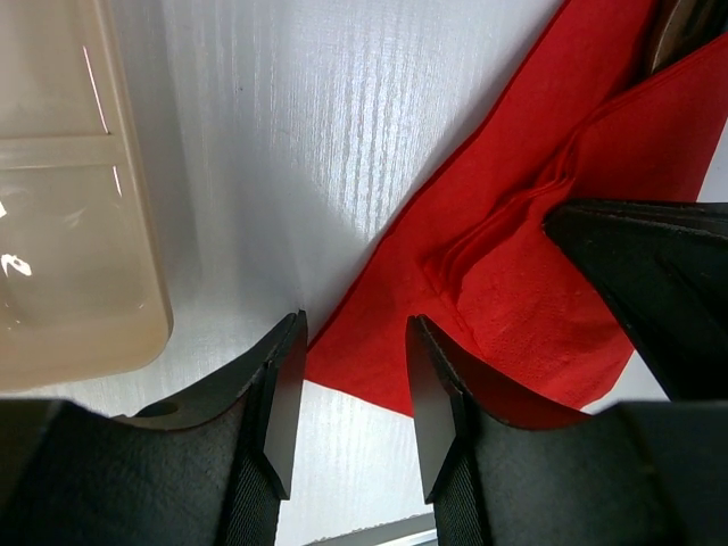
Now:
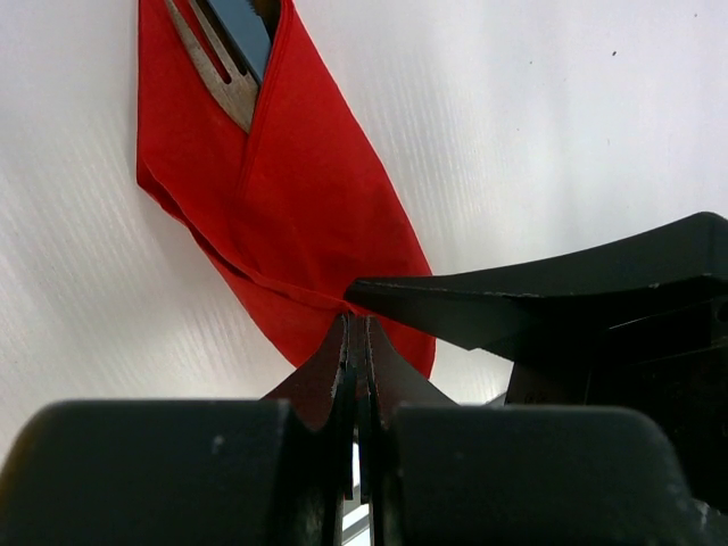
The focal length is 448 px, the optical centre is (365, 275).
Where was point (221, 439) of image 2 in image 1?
on the gripper
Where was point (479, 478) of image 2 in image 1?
on the gripper
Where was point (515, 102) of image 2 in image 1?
out of view
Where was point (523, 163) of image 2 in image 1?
out of view
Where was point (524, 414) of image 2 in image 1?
on the gripper
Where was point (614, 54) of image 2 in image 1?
out of view
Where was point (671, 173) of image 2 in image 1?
out of view
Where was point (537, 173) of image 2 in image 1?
out of view
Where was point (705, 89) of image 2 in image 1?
out of view
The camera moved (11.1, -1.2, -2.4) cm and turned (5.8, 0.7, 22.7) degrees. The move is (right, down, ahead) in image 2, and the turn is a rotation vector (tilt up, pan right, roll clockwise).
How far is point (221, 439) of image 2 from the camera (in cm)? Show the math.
In image 1: it moves with the camera, so can't triangulate
Depth ≈ 3.2 cm
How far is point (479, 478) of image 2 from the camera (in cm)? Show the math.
In image 1: it moves with the camera, so can't triangulate
Depth ≈ 3.1 cm
